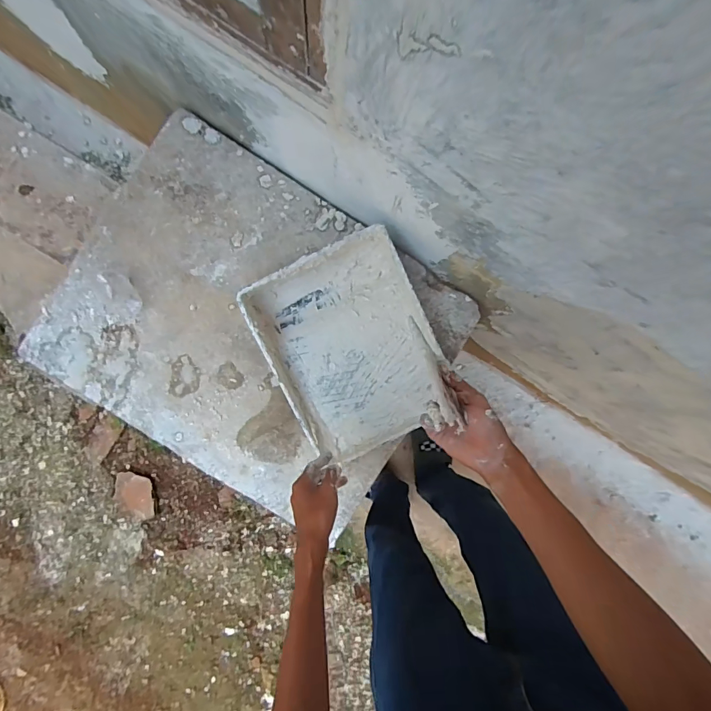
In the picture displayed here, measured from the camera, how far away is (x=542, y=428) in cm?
133.7

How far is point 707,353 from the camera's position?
21.67 inches

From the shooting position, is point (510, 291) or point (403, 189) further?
point (510, 291)

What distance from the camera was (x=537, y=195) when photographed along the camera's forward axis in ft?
1.505

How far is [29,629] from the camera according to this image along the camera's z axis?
4.519 feet

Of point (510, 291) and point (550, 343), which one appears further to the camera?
point (550, 343)

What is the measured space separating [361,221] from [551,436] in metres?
0.971

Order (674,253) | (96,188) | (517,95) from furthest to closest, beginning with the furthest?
(96,188), (674,253), (517,95)

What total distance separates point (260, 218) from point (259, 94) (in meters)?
0.221

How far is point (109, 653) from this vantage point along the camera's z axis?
1399 mm

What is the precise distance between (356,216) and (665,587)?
1559mm

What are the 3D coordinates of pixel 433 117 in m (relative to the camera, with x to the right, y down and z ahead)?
(0.083, -0.250, 0.438)

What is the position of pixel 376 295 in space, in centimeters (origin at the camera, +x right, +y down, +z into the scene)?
(3.9, -11.0, 76.8)

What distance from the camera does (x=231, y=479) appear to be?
0.802 meters

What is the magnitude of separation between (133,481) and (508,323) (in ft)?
4.108

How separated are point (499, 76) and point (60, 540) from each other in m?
1.699

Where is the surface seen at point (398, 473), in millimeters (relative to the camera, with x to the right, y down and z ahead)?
(134, 361, 1294)

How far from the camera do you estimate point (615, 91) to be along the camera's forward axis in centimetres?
30.3

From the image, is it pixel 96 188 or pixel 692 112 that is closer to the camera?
pixel 692 112

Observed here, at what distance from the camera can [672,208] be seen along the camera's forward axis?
14.43 inches

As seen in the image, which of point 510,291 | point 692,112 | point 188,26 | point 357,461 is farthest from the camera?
point 357,461

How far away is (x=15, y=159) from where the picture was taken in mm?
1281

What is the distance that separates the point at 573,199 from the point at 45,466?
1.642 m
